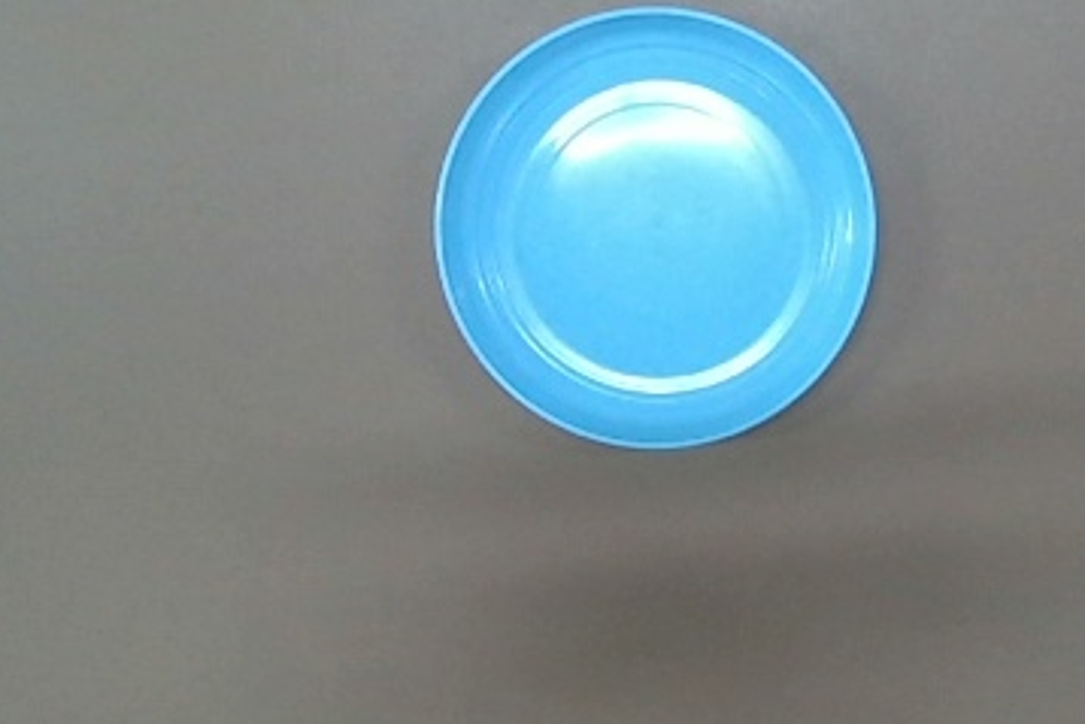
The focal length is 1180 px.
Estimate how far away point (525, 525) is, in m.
0.57
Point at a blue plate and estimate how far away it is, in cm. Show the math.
Location: (659, 225)
Edge pixels: (434, 228), (877, 228)
Apparent size = 877 - 434 = 443 px
Real size: about 19.8 cm
Depth = focal length * real size / apparent size = 1180 * 19.8 / 443 = 52.7 cm
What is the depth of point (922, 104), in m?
0.54
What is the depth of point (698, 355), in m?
0.55
